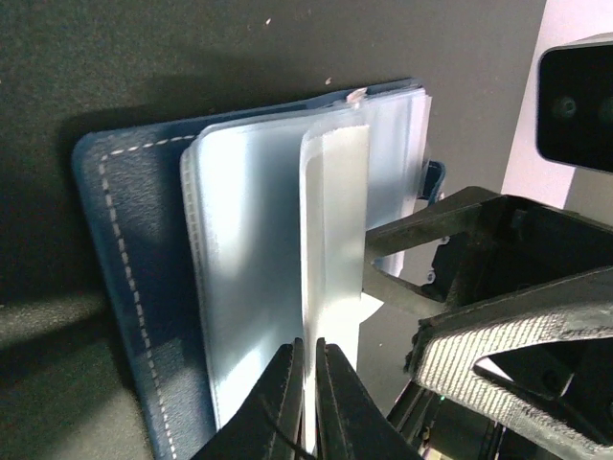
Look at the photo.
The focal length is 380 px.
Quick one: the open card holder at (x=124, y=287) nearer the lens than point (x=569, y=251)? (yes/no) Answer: yes
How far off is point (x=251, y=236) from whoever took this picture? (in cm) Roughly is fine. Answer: 10 cm
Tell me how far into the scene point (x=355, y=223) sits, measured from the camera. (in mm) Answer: 123 mm
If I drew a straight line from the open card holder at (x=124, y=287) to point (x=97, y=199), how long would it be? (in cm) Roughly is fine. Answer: 2 cm
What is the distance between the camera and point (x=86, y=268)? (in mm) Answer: 71 mm
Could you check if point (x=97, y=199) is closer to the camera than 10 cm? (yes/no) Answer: yes
